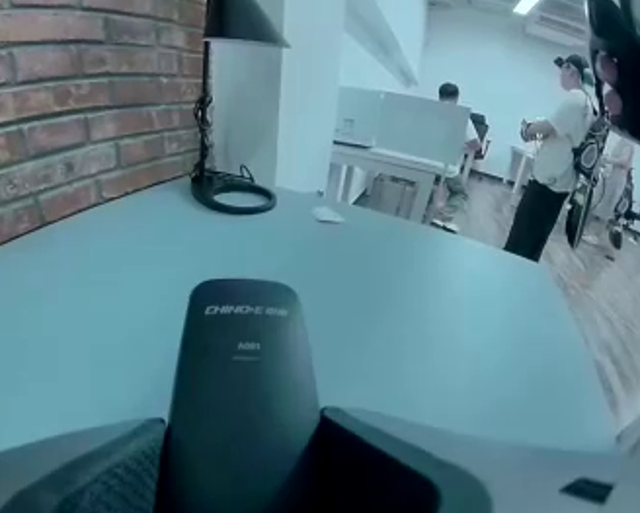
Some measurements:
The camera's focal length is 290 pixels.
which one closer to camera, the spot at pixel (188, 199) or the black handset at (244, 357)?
It's the black handset at (244, 357).
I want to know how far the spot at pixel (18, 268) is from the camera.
The spot at pixel (18, 268) sits about 25.8 cm away.
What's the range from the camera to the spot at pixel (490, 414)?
I'd estimate 23.6 cm.
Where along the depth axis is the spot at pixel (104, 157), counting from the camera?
Depth: 43.0 cm.
